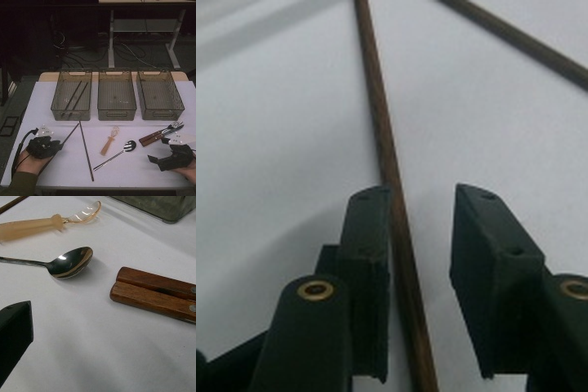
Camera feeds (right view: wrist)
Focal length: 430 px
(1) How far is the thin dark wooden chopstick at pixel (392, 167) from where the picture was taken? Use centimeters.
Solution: ~13.7 centimeters
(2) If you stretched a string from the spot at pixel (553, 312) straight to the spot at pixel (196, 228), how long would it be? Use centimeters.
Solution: ~10.0 centimeters
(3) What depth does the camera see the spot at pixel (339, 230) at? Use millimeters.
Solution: ~127 millimeters
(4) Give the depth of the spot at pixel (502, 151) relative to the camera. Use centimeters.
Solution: ~14.3 centimeters
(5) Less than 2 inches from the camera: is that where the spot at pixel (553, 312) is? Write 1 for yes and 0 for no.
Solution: 0
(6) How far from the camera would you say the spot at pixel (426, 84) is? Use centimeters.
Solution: ~15.1 centimeters
